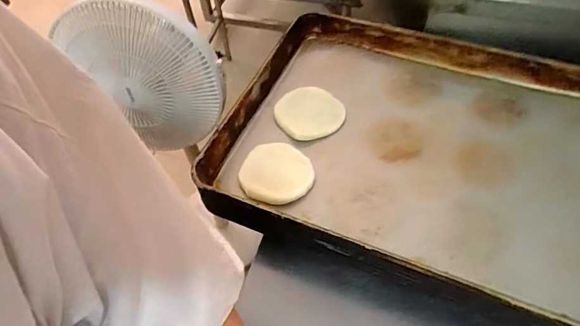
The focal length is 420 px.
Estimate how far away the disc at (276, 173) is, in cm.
59.5
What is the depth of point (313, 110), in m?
0.665
